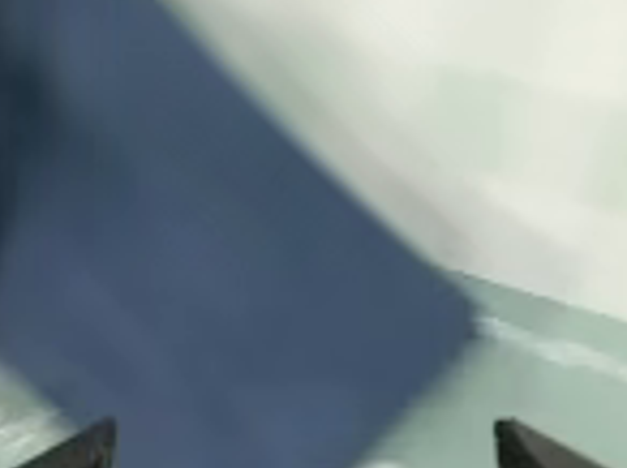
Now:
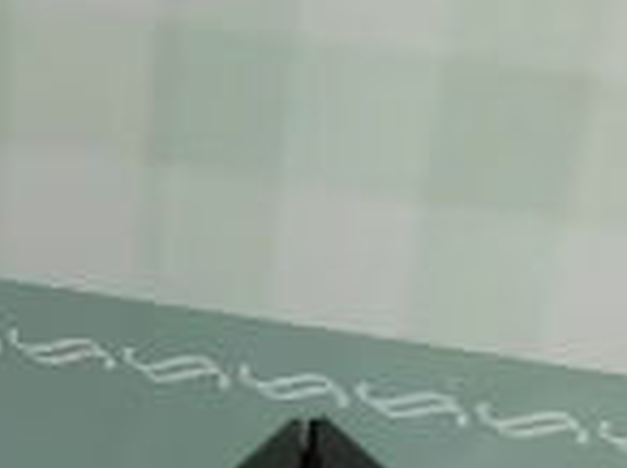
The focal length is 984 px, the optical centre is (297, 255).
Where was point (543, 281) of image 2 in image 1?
out of view
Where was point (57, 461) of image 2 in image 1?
[482, 411]
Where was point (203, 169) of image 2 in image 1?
out of view
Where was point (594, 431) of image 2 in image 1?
out of view
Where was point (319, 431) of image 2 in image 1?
on the gripper
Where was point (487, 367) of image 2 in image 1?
out of view
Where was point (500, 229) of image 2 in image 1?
out of view
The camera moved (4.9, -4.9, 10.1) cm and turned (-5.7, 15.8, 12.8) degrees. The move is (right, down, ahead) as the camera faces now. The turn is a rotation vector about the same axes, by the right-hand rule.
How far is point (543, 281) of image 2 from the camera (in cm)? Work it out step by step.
Same point in image 1: out of view, so can't triangulate
Depth ≈ 29.3 cm
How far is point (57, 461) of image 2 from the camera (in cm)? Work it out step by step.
Same point in image 1: (482, 411)
Lens distortion: small
Corrected for the turn = (482, 411) rotated by (5.7, -15.8, -12.8) degrees = (228, 297)
Shift in x = 228 - 57 = 171 px
Pixels from centre = 228 - 297 = -69 px
Depth = (focal length · move right - pixels from centre · move ahead) / shift = (984 · 4.9 - (-69) · 10.1) / 171 = (4821.6 - (-696.9)) / 171 = 5518.5 / 171 = 32.3 cm
